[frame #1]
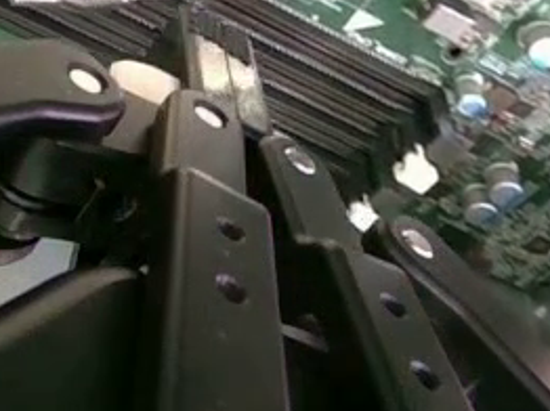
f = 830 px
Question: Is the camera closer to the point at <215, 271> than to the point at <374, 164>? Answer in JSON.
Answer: {"answer": true}

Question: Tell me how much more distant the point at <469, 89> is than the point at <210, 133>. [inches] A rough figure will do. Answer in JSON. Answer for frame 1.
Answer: {"answer_in": 3}

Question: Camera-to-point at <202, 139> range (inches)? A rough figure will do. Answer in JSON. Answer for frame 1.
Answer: {"answer_in": 5}

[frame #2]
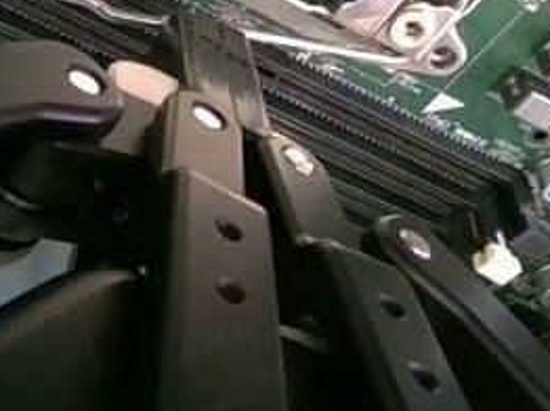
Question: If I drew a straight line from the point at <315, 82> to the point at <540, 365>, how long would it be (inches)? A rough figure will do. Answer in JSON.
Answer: {"answer_in": 3}

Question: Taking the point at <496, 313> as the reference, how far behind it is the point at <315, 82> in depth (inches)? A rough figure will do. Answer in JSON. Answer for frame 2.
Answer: {"answer_in": 2}

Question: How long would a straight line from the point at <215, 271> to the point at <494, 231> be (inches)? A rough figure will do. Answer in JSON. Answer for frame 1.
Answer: {"answer_in": 7}

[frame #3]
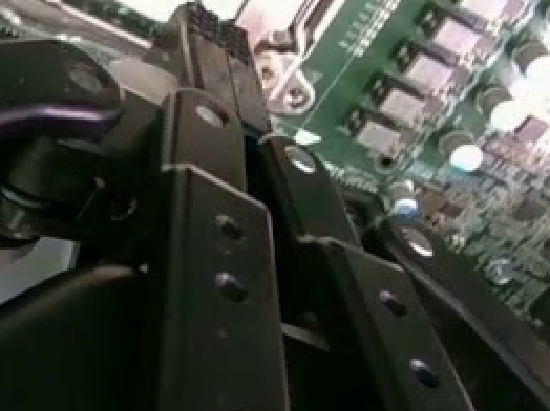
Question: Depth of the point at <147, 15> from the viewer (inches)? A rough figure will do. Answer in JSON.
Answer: {"answer_in": 7}

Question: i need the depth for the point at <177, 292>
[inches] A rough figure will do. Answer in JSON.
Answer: {"answer_in": 3}

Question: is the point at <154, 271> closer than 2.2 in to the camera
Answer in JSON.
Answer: {"answer": false}

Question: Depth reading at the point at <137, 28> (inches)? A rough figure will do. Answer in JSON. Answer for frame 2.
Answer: {"answer_in": 7}

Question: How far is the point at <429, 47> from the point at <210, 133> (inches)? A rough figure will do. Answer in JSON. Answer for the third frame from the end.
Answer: {"answer_in": 4}

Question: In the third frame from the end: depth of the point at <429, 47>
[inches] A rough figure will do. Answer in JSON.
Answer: {"answer_in": 8}

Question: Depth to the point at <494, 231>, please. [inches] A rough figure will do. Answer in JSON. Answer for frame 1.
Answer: {"answer_in": 10}

